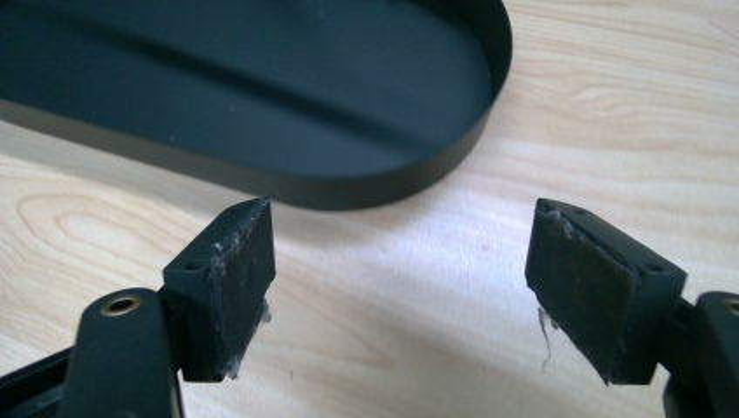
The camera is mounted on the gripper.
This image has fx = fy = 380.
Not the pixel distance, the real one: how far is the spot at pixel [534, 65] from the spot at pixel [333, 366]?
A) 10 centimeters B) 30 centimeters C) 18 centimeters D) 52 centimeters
C)
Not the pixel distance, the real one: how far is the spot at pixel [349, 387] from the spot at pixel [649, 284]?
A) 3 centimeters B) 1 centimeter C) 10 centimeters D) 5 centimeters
C)
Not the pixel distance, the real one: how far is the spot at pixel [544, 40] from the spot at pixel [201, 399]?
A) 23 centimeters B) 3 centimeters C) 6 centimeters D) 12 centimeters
A)
